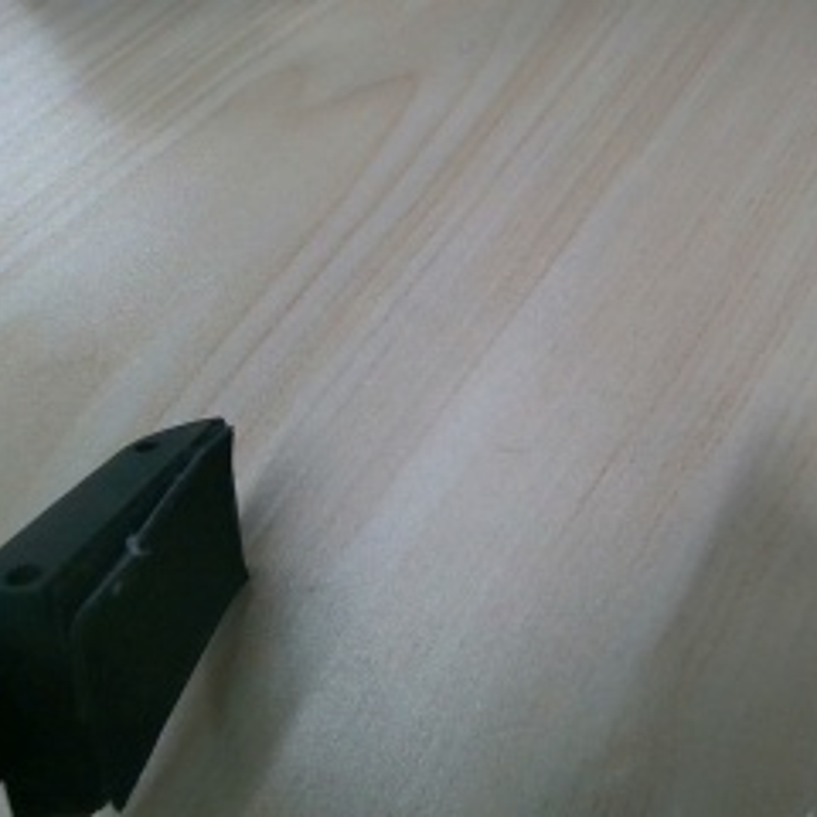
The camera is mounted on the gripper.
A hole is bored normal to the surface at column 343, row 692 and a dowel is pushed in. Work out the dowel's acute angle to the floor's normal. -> about 0 degrees
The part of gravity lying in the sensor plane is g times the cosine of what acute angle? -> about 63 degrees
